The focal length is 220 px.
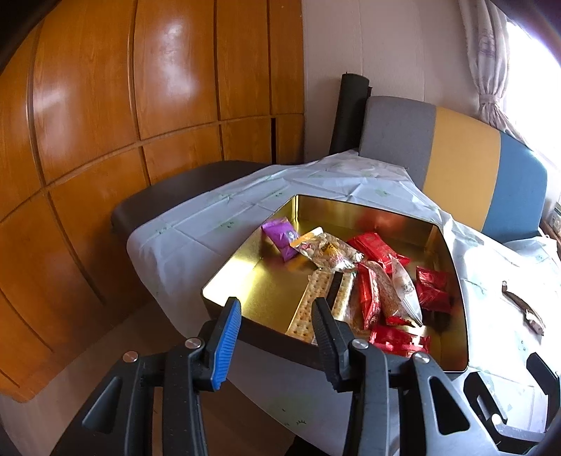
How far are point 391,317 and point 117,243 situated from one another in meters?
0.86

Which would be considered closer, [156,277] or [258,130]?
[156,277]

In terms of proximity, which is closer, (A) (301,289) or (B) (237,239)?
(A) (301,289)

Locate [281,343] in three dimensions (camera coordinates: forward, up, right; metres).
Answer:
(0.176, -0.087, 0.005)

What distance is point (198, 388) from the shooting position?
0.06 m

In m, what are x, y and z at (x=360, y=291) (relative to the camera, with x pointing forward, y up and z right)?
(0.221, -0.051, 0.094)

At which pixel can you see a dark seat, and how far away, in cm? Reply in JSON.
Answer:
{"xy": [182, 189], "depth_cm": 59.8}

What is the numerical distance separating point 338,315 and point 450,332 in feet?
0.47

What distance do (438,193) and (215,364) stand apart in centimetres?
111.8

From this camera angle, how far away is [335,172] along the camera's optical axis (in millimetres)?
663

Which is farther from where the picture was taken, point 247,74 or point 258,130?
point 258,130

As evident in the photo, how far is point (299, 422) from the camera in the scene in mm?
152

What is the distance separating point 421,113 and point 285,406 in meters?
1.20

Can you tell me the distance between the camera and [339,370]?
66 millimetres

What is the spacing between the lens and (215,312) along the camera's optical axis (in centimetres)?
20.5

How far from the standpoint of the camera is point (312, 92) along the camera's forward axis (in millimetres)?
1219

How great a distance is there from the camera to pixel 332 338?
80 millimetres

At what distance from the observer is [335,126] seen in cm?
110.2
